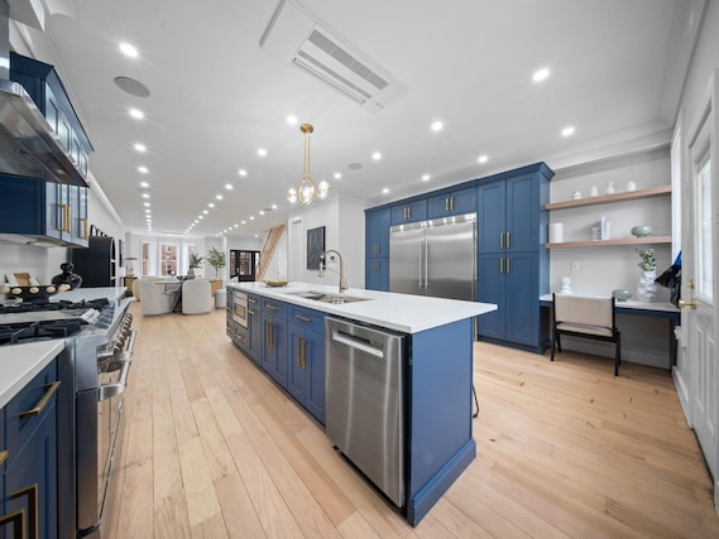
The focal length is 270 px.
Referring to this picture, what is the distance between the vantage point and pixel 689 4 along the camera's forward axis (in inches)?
66.4

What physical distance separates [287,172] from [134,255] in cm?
1227

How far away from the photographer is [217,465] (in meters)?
1.52

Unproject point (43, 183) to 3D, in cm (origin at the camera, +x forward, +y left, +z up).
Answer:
(174, 223, 60)

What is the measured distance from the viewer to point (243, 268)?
13.9 m

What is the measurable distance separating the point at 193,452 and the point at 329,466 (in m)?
0.86

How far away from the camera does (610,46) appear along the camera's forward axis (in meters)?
1.98

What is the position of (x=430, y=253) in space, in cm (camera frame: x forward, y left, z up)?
(474, -120, 28)

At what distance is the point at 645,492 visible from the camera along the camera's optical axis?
4.82ft

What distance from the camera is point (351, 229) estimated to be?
6.00 m

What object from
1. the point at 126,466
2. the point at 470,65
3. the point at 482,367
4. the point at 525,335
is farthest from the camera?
the point at 525,335

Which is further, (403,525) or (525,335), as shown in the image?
(525,335)

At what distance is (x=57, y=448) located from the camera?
896 millimetres

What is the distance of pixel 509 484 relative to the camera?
1.49 metres

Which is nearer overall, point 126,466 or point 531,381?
point 126,466

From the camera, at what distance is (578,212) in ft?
12.3

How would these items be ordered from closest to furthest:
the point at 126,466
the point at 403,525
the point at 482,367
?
the point at 403,525
the point at 126,466
the point at 482,367

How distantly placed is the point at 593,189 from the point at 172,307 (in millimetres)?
8183

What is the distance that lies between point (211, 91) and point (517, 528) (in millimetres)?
3596

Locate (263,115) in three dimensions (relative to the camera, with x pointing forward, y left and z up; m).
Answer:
(2.71, 1.01, 1.60)

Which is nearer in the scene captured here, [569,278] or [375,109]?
[375,109]

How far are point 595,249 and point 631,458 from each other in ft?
9.06

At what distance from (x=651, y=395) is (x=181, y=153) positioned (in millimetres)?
5855
